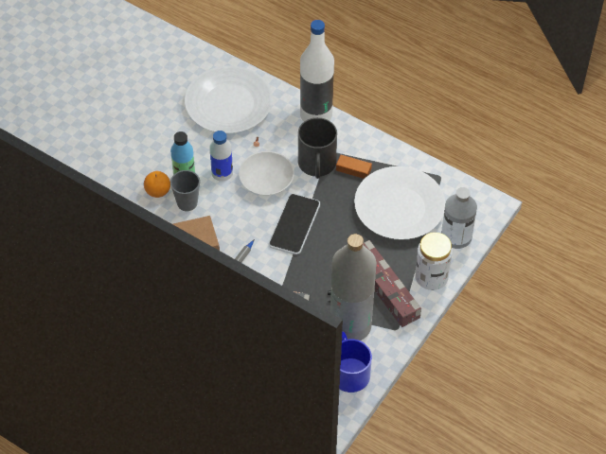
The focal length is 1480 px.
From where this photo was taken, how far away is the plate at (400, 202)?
Around 10.9 feet.

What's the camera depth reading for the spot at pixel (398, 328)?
Around 10.3 feet.

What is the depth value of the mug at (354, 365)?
Around 10.1 feet.

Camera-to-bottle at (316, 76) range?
Around 10.8 feet.

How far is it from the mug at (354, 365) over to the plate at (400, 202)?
Around 1.4 feet.

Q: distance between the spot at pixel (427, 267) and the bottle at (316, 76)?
Around 1.7 feet.

